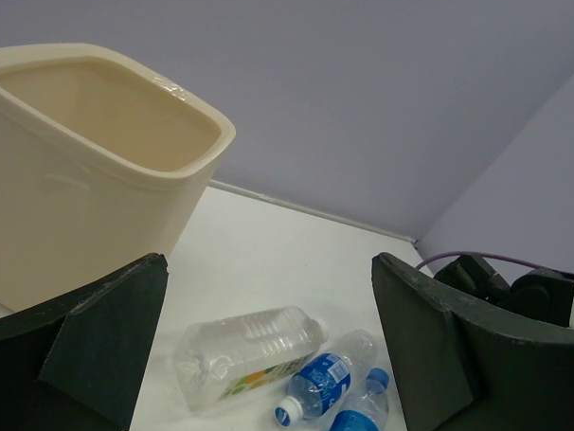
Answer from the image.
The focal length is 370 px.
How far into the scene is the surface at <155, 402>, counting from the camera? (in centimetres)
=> 41.4 cm
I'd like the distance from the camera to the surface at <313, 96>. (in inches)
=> 30.4 in
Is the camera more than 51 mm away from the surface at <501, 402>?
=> yes
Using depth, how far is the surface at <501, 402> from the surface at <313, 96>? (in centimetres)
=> 76.2 cm
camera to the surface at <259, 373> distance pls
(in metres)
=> 0.439 m
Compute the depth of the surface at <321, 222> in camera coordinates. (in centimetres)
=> 94.4 cm
